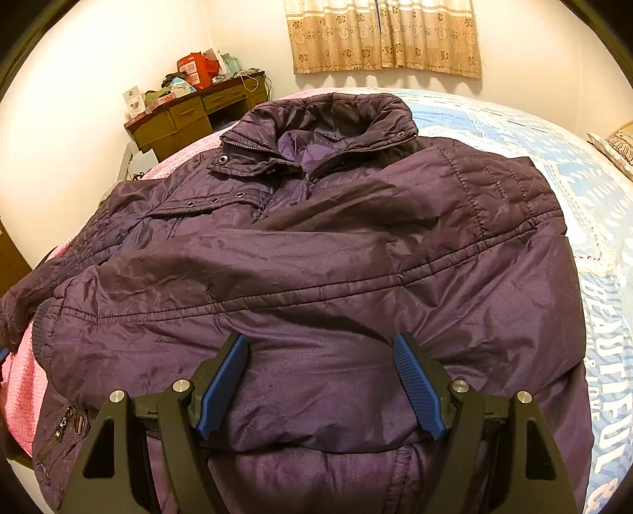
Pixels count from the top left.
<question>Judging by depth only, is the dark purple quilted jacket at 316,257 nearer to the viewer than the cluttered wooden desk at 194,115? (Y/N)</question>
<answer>Y</answer>
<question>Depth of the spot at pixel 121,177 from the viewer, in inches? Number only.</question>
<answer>46.7</answer>
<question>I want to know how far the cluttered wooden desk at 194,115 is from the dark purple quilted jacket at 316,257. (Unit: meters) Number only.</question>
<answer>1.619</answer>
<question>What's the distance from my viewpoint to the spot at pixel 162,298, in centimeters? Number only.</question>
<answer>12.8</answer>
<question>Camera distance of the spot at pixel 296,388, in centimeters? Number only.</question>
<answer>9.3</answer>
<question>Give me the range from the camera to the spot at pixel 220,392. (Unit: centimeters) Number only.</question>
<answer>7.5</answer>
